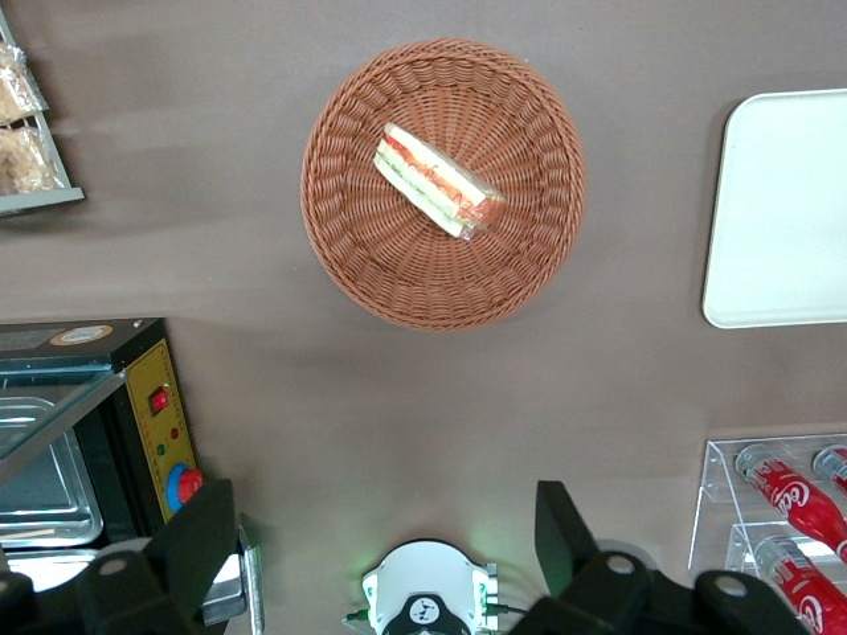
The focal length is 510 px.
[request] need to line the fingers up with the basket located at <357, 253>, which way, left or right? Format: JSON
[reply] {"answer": "left"}
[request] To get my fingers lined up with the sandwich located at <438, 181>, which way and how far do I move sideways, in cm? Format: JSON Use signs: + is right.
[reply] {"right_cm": 2.5}
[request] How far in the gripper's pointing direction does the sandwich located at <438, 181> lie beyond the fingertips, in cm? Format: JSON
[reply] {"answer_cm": 33.9}
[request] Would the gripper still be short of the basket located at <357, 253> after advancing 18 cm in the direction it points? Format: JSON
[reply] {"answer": true}
